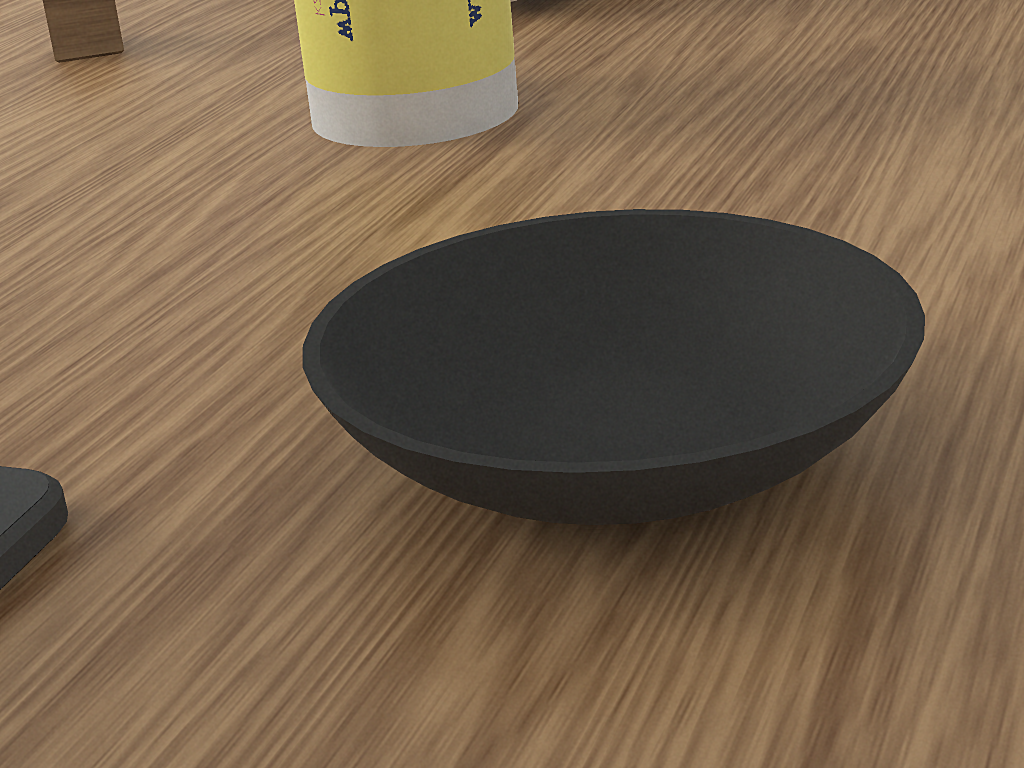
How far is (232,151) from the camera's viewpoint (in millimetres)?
477

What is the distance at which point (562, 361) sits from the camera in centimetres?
32.6

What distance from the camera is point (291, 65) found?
556mm

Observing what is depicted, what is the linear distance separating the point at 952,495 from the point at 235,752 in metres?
0.125

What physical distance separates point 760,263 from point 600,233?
0.110 ft

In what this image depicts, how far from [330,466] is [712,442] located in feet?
0.228

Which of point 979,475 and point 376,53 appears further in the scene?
point 376,53

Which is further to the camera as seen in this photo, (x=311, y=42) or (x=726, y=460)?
(x=311, y=42)

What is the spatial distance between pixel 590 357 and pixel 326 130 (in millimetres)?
180

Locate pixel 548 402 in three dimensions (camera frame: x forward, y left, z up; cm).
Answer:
(31.2, -0.7, -0.3)

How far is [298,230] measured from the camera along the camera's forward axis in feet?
1.363

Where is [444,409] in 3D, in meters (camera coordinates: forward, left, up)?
(0.309, 0.012, -0.005)

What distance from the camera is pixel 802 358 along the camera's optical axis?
0.308m

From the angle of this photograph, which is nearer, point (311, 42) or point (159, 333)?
point (159, 333)

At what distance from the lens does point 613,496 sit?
0.817 feet

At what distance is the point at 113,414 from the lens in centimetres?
33.1

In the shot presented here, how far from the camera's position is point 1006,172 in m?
0.412

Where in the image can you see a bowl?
(614, 360)
